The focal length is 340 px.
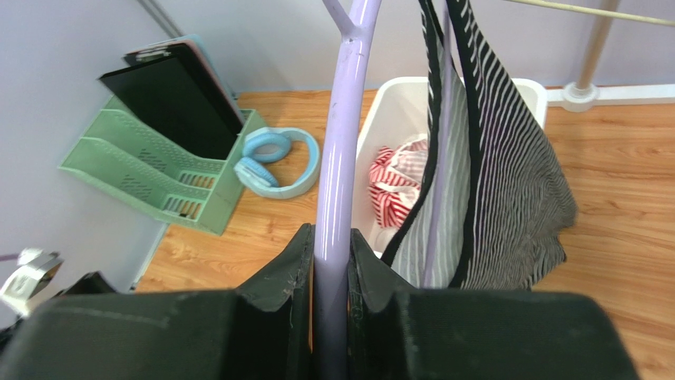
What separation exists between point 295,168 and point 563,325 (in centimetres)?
83.7

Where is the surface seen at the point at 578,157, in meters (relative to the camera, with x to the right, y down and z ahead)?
(0.454, -0.059, 0.622)

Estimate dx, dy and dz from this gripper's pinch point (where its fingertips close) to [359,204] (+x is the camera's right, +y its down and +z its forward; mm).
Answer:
(48, 11, 466)

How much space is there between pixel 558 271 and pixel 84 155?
979 mm

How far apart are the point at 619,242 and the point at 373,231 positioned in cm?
39.4

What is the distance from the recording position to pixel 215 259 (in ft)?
2.658

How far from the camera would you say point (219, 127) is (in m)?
0.838

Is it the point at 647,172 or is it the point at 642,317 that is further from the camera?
the point at 647,172

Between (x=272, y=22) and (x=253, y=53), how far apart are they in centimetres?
14.1

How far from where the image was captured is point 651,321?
0.478m

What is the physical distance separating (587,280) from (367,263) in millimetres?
594

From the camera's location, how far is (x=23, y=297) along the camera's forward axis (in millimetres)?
391

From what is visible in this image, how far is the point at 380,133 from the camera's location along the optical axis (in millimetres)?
635

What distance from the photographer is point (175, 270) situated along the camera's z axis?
839 millimetres

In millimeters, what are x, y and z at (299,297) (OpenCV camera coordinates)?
(-8, 25, 77)

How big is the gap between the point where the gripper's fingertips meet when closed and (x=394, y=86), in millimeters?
547

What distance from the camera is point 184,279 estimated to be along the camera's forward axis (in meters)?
0.814

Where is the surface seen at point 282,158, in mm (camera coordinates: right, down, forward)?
(-132, -80, 889)

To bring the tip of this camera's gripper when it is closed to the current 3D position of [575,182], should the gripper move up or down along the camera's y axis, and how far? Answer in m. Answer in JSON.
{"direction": "up", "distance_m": 0.028}

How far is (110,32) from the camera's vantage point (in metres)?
0.814

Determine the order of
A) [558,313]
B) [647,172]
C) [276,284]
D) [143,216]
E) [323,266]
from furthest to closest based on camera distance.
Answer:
[143,216]
[647,172]
[323,266]
[276,284]
[558,313]

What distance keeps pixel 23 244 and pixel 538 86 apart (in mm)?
1024

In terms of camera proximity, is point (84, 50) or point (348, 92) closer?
point (348, 92)

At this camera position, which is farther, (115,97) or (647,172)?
(115,97)

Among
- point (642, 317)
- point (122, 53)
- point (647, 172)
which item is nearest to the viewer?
point (642, 317)

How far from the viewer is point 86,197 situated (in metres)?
0.799

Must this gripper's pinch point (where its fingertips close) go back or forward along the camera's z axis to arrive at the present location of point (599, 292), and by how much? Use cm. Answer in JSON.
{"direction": "forward", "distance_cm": 36.4}
